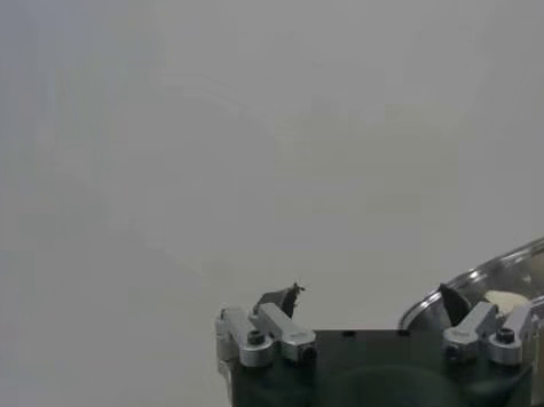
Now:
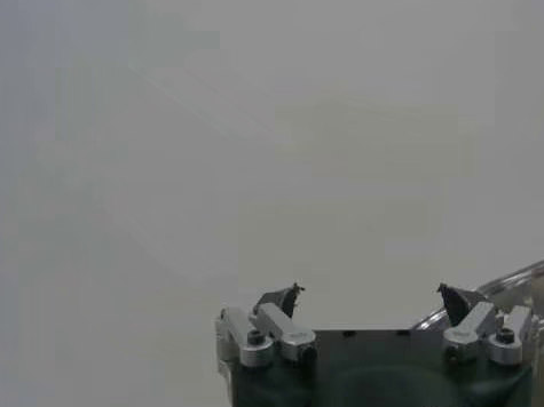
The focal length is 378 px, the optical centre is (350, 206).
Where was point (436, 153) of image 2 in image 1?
[433, 136]
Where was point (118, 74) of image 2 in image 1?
[109, 63]
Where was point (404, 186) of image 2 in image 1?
[402, 170]
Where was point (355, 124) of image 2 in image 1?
[351, 108]
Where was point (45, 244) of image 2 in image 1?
[44, 236]
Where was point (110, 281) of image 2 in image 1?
[111, 272]
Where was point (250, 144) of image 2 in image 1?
[246, 131]
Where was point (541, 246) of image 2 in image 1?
[539, 226]
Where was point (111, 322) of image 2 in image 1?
[114, 312]
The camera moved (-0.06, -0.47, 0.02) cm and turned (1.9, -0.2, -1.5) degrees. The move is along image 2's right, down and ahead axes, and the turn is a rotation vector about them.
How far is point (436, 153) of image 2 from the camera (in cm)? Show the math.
Same point in image 1: (433, 136)
Lens distortion: small
With the camera's turn undone = (433, 136) rotated by (-1.9, 0.2, 1.5) degrees = (436, 151)
Shift in y = 151 - 153 = -2 px, too small to triangulate
Estimated depth ≈ 78.9 cm
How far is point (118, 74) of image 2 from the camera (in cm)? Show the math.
Same point in image 1: (109, 63)
Lens distortion: small
With the camera's turn undone = (109, 63) rotated by (-1.9, 0.2, 1.5) degrees = (117, 71)
Shift in y = 71 - 74 = -3 px, too small to triangulate
Estimated depth ≈ 70.9 cm
